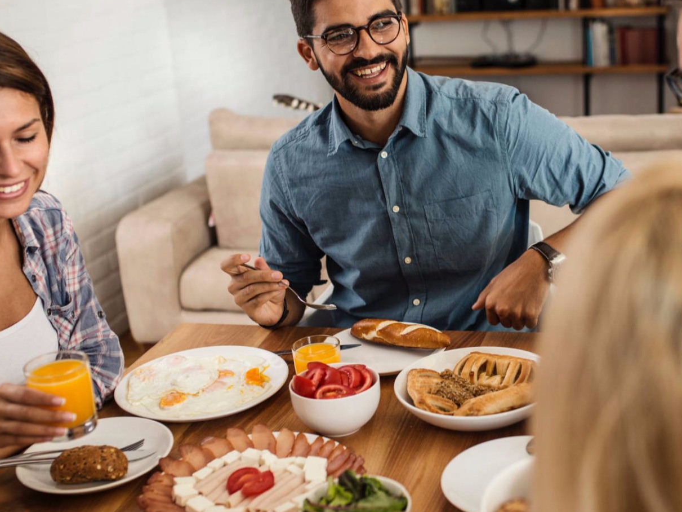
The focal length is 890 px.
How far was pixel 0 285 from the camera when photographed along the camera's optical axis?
1736 millimetres

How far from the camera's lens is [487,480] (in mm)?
1212

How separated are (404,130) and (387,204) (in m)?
0.17

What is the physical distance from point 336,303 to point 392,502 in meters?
1.14

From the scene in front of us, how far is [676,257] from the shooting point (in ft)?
1.92

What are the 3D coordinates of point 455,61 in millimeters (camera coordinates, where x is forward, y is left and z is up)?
(6985, -911, 1543)

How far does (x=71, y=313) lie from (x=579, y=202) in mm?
1136

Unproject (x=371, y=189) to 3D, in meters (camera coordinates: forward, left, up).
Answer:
(2.04, -0.07, 0.15)

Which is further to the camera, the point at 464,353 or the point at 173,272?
the point at 173,272

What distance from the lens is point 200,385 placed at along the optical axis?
1.63 meters

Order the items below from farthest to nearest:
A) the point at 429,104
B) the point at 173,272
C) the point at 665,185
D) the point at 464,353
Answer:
the point at 173,272 > the point at 429,104 > the point at 464,353 > the point at 665,185

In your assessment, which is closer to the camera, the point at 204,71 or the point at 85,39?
the point at 85,39

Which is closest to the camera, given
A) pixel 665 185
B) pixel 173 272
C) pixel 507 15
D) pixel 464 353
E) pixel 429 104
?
pixel 665 185

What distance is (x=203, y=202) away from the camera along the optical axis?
3.88m

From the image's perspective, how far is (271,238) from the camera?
2.20 meters

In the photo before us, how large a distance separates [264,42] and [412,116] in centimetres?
418

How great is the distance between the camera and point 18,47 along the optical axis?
5.44 ft

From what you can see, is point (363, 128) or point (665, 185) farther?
point (363, 128)

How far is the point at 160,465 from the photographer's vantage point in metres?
1.33

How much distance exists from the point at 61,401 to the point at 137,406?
31cm

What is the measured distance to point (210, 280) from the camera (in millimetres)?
3571

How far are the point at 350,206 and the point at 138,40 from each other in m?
2.62

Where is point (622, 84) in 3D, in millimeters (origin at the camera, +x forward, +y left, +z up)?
(6653, -2149, 1305)
